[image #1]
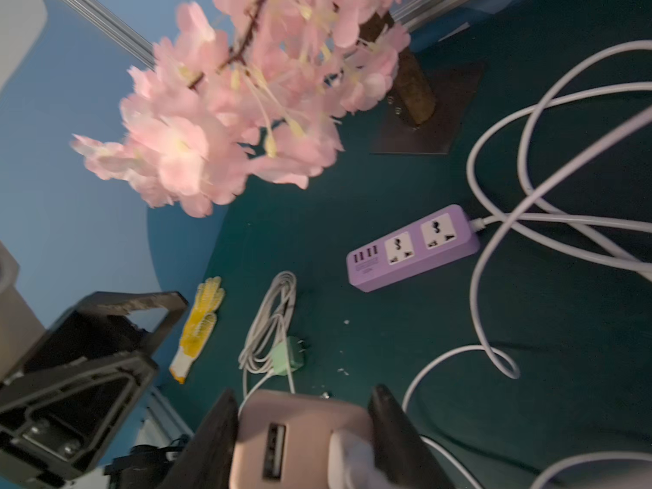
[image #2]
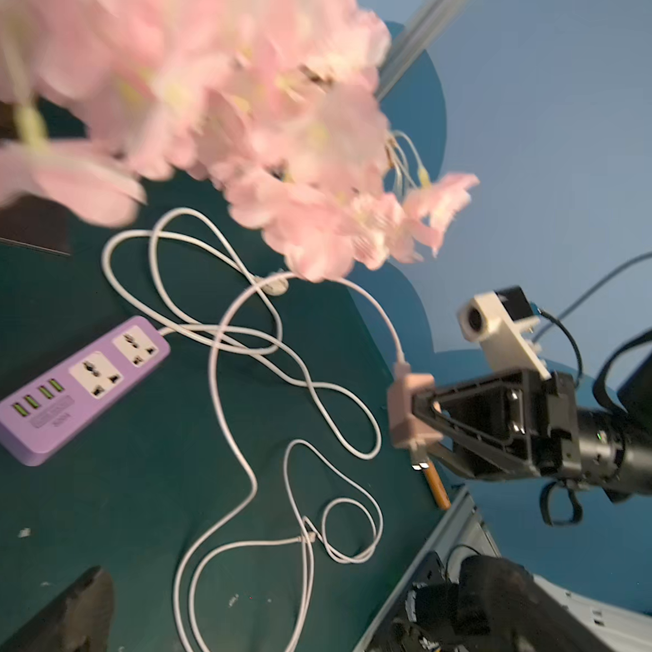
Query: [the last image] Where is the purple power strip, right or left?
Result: left
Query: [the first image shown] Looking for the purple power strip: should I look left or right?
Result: right
